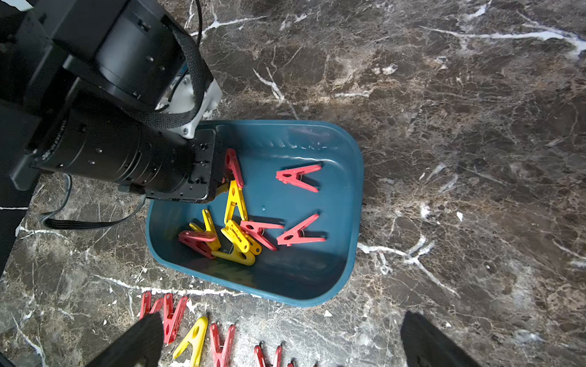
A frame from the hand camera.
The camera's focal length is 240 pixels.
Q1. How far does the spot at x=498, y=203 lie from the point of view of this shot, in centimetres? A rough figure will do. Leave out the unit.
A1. 24

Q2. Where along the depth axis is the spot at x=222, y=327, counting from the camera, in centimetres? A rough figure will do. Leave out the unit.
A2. 29

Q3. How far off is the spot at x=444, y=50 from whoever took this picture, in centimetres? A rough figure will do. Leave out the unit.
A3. 29

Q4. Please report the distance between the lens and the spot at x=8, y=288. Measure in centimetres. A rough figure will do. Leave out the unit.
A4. 43

